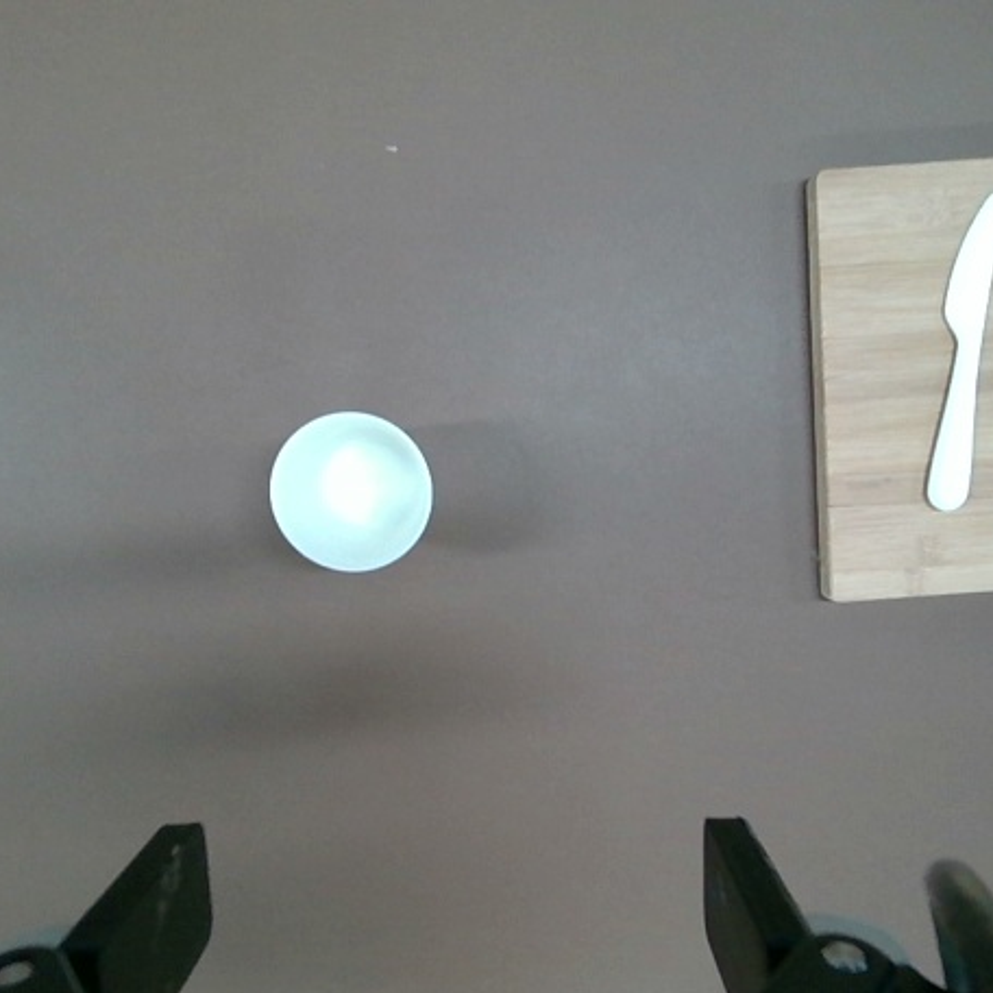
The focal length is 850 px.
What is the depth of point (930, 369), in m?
0.462
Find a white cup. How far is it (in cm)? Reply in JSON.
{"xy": [353, 480], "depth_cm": 43.8}
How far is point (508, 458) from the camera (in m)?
0.480
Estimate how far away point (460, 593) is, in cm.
48.7
